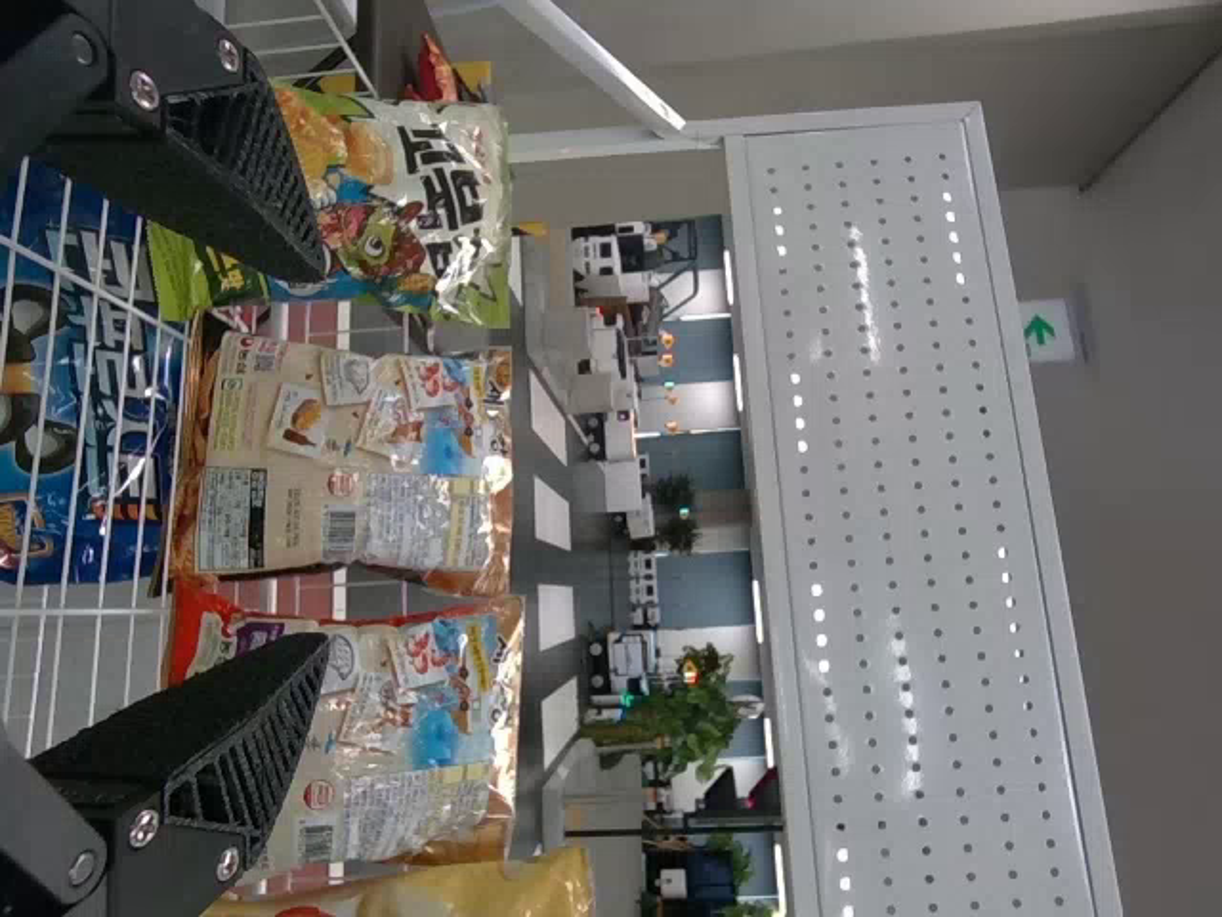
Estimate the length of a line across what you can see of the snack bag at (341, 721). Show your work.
Real span ≈ 12.5 cm
Edge pixels: (334, 861), (347, 624)
Span in pixels = sqrt((347 - 334)^2 + (861 - 624)^2) = 237 px
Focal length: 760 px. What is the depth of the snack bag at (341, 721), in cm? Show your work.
Distance from the camera = focal length * real span / span in pixels = 760 * 12.5 / 237 = 40.1 cm
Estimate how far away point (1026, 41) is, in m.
1.914
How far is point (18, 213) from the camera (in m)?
0.430
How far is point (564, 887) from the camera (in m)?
0.412
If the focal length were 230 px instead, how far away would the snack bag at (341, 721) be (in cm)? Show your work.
Distance from the camera = focal length * real span / span in pixels = 230 * 12.5 / 237 = 12.1 cm
